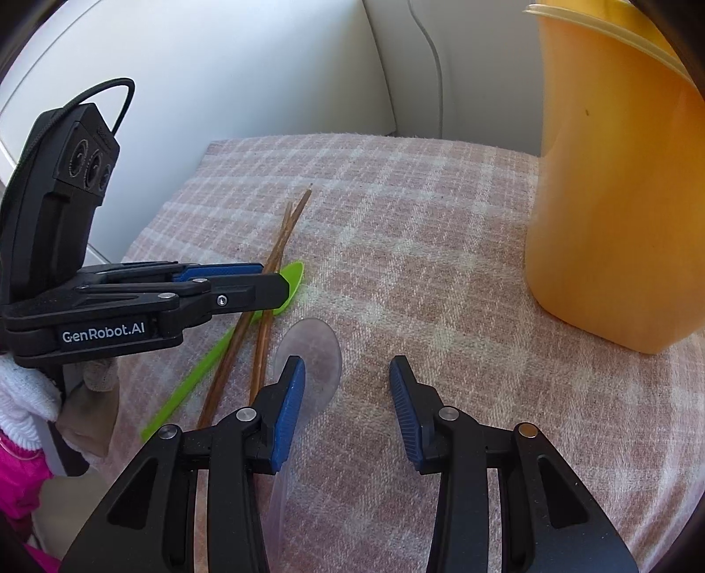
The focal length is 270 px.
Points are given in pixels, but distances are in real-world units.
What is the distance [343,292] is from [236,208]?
0.496 ft

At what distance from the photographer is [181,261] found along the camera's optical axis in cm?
21.8

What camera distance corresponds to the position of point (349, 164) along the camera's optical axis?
0.220m

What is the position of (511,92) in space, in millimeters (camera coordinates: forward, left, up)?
(208, -193, 235)

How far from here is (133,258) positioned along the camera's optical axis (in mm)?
262

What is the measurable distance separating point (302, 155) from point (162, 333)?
22.7 centimetres

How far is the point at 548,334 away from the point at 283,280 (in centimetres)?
14.2

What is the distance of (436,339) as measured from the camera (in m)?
0.126

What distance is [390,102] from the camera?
43.3cm

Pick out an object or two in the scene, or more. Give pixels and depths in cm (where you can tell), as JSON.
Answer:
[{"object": "yellow bucket", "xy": [617, 199]}, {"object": "chopsticks", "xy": [277, 253], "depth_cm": 18.2}, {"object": "clear plastic spoon", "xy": [315, 357]}]

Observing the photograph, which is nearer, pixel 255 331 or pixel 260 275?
pixel 260 275

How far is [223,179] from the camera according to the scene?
276 millimetres

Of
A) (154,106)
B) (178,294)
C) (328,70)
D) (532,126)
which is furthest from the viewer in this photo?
(328,70)

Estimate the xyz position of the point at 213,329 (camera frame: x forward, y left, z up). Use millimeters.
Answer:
(165, 89, -24)

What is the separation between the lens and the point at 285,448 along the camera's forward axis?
7.5cm

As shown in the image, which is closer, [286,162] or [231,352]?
[231,352]

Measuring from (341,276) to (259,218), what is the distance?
0.103m

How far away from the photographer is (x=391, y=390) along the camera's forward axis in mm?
114
